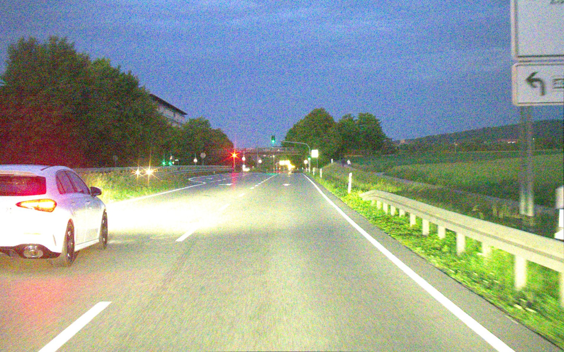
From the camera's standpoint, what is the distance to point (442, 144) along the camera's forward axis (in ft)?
48.4

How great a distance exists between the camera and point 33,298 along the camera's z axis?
10979 millimetres

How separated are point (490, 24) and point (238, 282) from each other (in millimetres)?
5277

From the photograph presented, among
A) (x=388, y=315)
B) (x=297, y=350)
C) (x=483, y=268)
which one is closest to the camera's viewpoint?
(x=297, y=350)

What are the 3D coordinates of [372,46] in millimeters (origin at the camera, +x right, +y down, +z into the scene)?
(1367, -1852, 14906)

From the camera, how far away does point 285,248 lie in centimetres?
1737

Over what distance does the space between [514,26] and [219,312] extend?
6776 mm

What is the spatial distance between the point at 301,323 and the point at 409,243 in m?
9.38

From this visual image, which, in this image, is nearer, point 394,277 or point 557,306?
point 557,306

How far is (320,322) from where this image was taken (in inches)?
369

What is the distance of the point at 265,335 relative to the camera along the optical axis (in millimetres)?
8791

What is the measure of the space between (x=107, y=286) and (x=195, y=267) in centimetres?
216

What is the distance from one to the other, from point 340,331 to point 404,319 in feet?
3.08

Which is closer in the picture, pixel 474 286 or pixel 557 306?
pixel 557 306

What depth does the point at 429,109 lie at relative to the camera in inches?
574

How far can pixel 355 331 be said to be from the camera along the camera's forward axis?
354 inches

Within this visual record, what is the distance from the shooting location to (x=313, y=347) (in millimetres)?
8168

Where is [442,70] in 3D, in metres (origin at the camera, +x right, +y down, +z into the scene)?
(2.35, -1.47, 14.60)

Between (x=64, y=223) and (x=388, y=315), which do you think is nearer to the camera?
(x=388, y=315)

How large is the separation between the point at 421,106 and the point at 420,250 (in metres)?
3.48

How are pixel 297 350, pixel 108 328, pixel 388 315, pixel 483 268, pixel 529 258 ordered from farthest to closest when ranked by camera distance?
pixel 483 268 → pixel 529 258 → pixel 388 315 → pixel 108 328 → pixel 297 350

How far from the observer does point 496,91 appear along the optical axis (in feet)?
47.6

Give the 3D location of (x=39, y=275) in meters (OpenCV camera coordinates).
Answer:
(-3.09, 1.32, 12.92)
